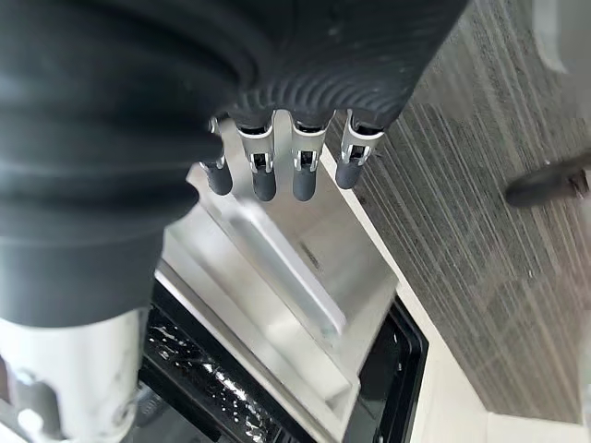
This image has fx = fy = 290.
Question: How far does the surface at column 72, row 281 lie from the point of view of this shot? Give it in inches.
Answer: Around 2.1 inches.

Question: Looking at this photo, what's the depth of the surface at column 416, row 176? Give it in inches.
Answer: 29.4 inches or so.

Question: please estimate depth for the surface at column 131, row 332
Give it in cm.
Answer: The depth is 6.6 centimeters.

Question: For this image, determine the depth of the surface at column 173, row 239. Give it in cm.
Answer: About 19.1 centimeters from the camera.

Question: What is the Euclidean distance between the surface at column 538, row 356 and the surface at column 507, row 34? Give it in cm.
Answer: My estimate is 96.0 centimeters.

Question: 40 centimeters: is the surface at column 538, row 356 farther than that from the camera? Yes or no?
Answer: yes

